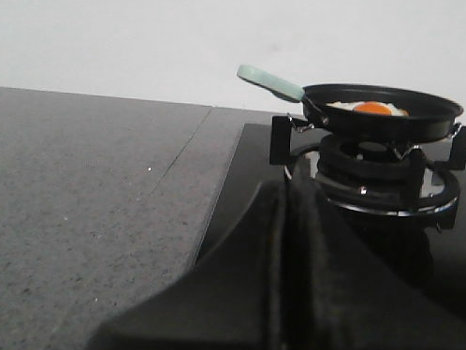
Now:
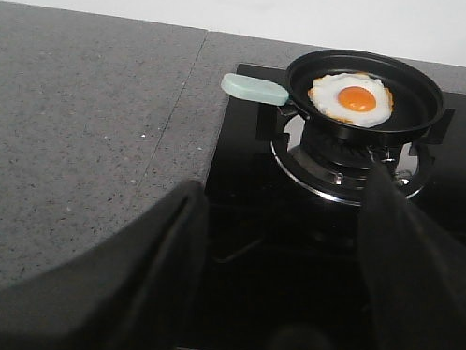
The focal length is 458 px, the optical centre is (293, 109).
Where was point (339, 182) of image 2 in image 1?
[363, 192]
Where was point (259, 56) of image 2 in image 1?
[265, 121]
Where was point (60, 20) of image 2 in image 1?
[67, 98]
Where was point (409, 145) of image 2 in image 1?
[431, 172]
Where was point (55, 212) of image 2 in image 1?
[50, 220]
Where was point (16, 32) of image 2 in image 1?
[23, 104]
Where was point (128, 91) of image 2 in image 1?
[134, 140]
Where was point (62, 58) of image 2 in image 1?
[67, 120]
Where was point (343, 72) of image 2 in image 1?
[354, 102]
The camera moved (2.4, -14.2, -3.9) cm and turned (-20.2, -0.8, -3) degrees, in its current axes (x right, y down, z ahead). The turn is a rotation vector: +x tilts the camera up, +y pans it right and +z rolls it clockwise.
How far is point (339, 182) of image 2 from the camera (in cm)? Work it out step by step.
Same point in image 1: (363, 192)
Lens distortion: small
With the camera's turn undone = (363, 192) rotated by (20.2, 0.8, 3) degrees = (369, 33)
Disparity in y = 33 − 182 = -149 px
Pixels from centre = 33 − 109 = -76 px
Depth = (focal length × move down − pixels from centre × move ahead) / disparity = (458 × (-14.2) − (-76) × (-3.9)) / (-149) = (-6503.6 − 296.4) / (-149) = -6800 / (-149) = 45.6 cm
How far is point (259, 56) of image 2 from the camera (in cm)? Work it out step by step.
Same point in image 1: (265, 121)
Lens distortion: small
With the camera's turn undone = (265, 121) rotated by (20.2, 0.8, 3) degrees = (274, -47)
Disparity in y = -47 − 56 = -103 px
Pixels from centre = -47 − 109 = -156 px
Depth = (focal length × move down − pixels from centre × move ahead) / disparity = (458 × (-14.2) − (-156) × (-3.9)) / (-103) = (-6503.6 − 608.4) / (-103) = -7112 / (-103) = 69.0 cm
